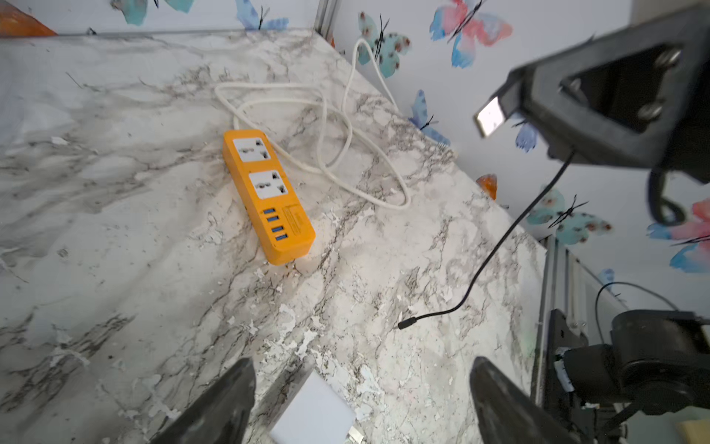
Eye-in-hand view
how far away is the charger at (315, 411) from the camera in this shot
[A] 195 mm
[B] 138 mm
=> [A]
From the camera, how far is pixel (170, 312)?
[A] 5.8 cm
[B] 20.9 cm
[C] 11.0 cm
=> [B]
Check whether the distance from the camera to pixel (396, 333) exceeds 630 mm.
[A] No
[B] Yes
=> [A]
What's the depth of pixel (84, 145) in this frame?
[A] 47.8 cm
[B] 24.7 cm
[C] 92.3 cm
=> [B]
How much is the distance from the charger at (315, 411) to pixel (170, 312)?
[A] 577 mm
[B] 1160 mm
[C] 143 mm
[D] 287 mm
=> [C]
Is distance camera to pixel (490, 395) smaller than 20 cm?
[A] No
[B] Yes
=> [B]
